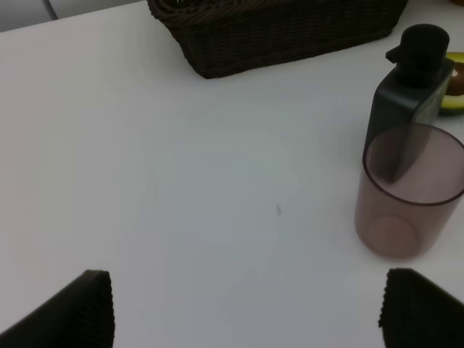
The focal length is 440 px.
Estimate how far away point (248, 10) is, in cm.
43.8
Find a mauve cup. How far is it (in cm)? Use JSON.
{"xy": [411, 185], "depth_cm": 36.2}
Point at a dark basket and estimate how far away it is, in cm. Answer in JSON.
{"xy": [226, 38], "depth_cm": 46.3}
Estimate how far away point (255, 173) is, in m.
0.423
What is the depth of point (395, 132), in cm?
32.3
